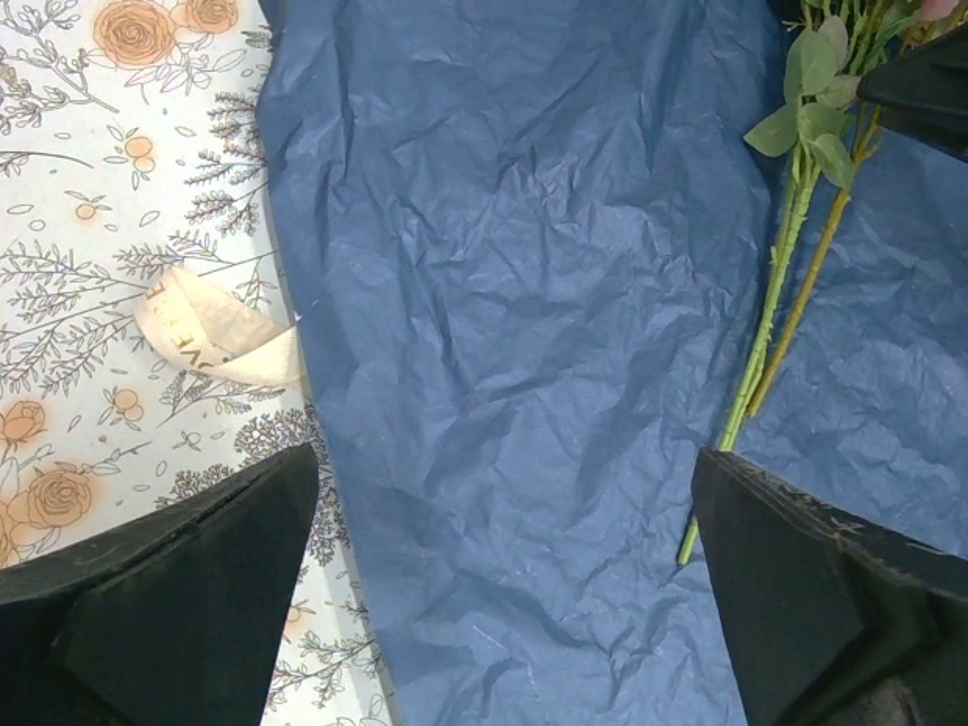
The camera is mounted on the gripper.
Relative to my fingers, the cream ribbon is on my left.
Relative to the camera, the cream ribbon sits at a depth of 328 millimeters.
